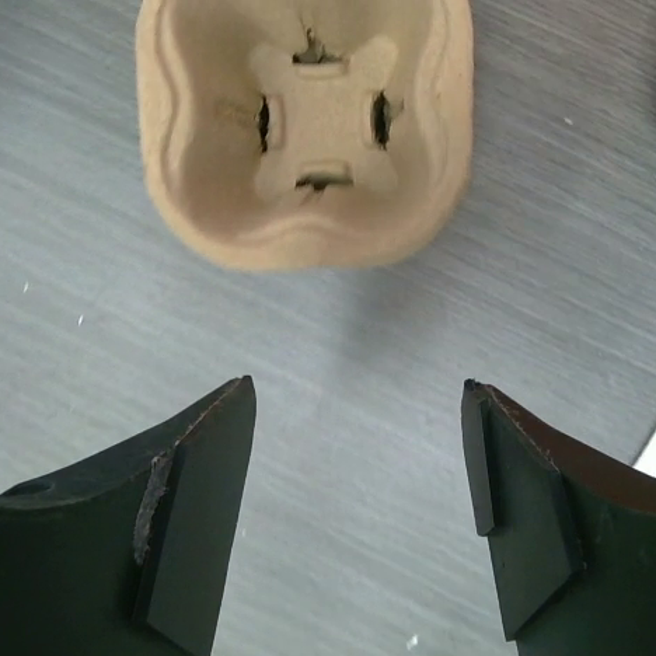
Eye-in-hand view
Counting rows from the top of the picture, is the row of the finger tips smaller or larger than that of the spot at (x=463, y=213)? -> larger
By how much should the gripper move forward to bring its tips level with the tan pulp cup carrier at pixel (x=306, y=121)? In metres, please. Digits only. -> 0.113
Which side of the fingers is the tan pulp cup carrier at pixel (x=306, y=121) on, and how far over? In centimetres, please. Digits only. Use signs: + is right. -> -2.2
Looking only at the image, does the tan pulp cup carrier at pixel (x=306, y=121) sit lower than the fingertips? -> no
